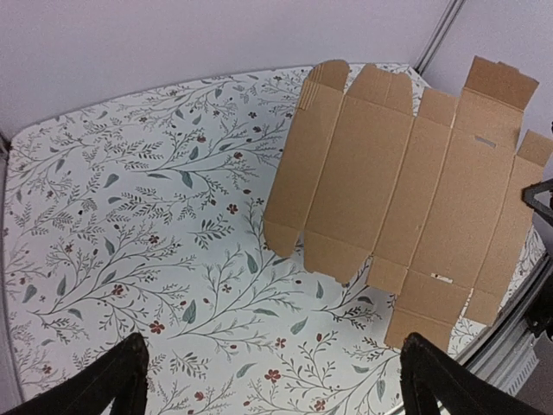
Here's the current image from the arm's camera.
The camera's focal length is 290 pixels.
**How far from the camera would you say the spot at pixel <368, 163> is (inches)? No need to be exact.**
About 12 in.

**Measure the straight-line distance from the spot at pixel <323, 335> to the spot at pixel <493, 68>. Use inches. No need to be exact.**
About 16 in.

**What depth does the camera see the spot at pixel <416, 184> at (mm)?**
About 297 mm.

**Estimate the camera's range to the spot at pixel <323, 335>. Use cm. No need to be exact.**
About 38 cm.

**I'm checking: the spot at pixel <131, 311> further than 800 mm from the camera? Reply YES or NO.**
NO.

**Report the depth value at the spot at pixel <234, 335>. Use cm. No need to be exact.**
About 36 cm.

